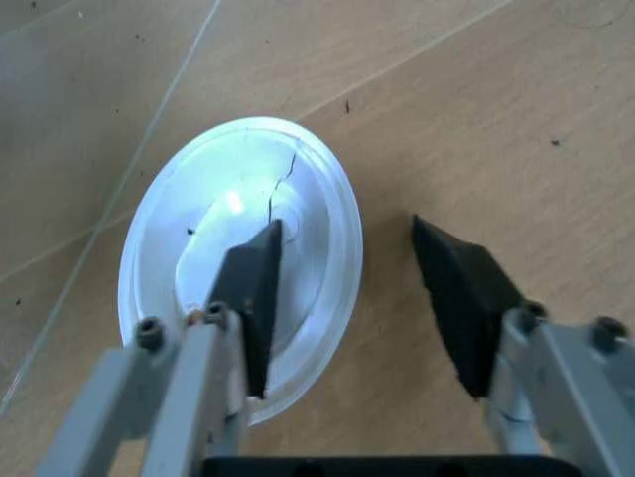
The distance between the lens and the spot at (622, 182) is 125 millimeters.
The distance between the lens and the spot at (573, 305) is 114 millimeters.
The distance between the lens and the spot at (621, 278) is 113 millimeters.
The direct distance between the spot at (622, 182) and the spot at (621, 278) works out to 32 millimeters.
